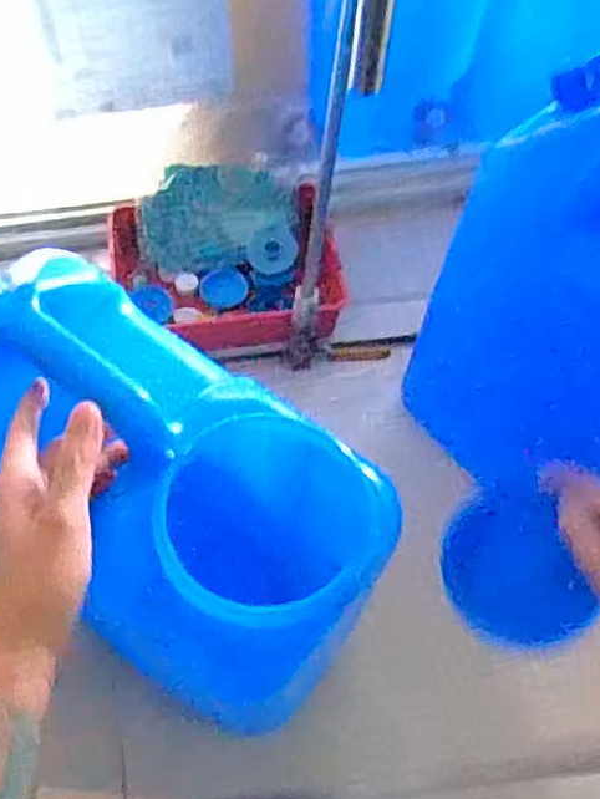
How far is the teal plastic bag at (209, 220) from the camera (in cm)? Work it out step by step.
Edge pixels: (138, 220), (297, 220)
True span ≈ 19.1 cm
Span in pixels = 297 - 138 = 159 px
Focal length ≈ 770 px
Distance = focal length * true span / span in pixels = 770 * 19.1 / 159 = 92.5 cm
